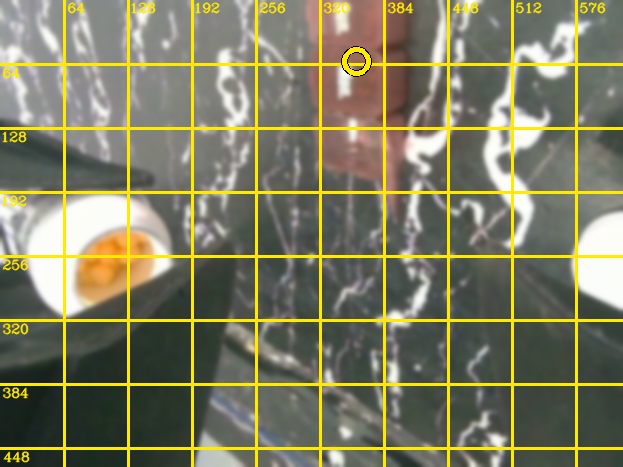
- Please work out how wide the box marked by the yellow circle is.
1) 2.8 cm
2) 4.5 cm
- 1
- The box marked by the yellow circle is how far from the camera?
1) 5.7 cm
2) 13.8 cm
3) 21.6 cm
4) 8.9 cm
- 3
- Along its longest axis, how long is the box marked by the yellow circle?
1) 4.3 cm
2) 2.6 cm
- 1
